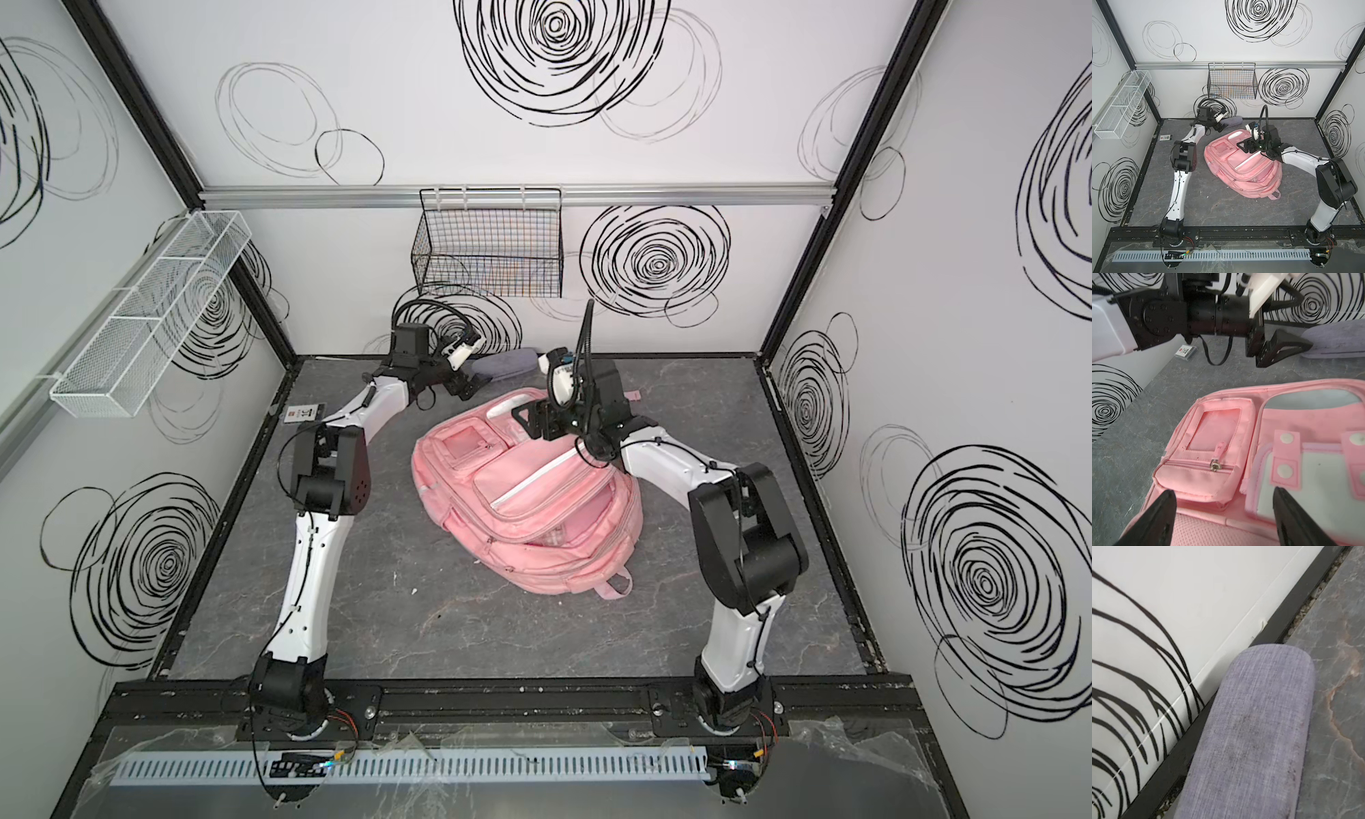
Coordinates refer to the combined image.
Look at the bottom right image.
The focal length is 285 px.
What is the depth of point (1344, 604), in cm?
24.4
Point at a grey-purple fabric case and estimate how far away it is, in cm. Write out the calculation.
Pixel: (1244, 789)
Edge pixels: (1187, 776), (1298, 792)
Size in pixels = sqrt((1298 - 1187)^2 + (792 - 776)^2) = 112 px
Physical size ≈ 6.2 cm
Depth = focal length * physical size / size in pixels = 285 * 6.2 / 112 = 15.8 cm
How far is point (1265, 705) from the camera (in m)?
0.17
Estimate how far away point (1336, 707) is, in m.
0.20
